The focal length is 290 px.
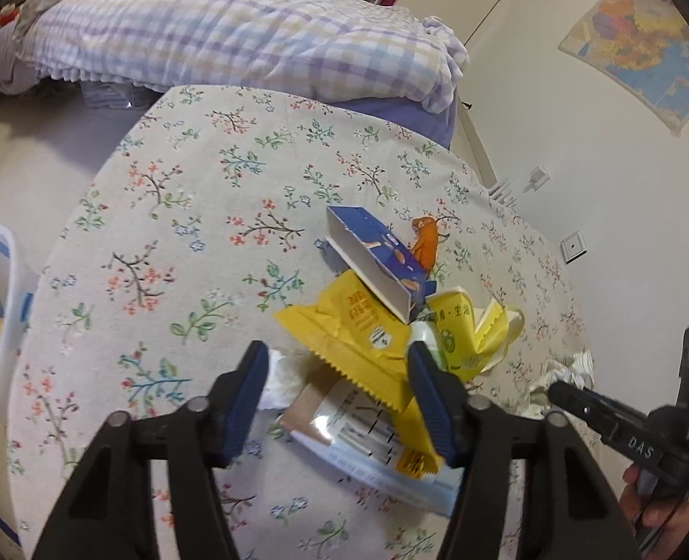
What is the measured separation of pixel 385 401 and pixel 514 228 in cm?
42.5

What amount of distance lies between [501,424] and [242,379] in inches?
3.12

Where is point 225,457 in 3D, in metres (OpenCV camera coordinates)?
(-0.030, 0.046, 0.060)

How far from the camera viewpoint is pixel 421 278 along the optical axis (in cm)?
23.0

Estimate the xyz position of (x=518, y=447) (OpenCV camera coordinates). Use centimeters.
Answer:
(5.0, 4.8, 6.2)

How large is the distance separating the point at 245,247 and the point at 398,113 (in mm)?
336

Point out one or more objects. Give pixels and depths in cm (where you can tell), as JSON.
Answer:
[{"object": "socket", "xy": [574, 248], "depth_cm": 71.2}, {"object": "yellow snack bag", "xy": [349, 327]}, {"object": "floral tablecloth", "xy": [185, 243], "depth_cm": 18.4}, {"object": "blue box", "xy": [377, 266], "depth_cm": 20.1}, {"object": "checked quilt", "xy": [237, 41], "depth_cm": 30.3}, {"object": "orange scrap", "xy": [427, 243], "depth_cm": 26.1}]

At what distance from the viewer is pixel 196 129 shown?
23.8 centimetres

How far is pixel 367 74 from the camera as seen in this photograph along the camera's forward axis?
0.315 metres

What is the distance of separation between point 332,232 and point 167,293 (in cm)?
12.7

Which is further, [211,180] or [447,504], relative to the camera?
[211,180]

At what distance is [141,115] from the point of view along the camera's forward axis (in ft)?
1.958

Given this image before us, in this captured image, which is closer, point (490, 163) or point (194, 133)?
point (194, 133)

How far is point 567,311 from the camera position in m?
0.389

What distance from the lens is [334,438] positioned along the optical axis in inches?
5.06

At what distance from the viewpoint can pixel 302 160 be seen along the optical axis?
0.273 meters

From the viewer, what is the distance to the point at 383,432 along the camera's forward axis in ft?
0.436

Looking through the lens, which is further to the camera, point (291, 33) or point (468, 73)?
point (468, 73)
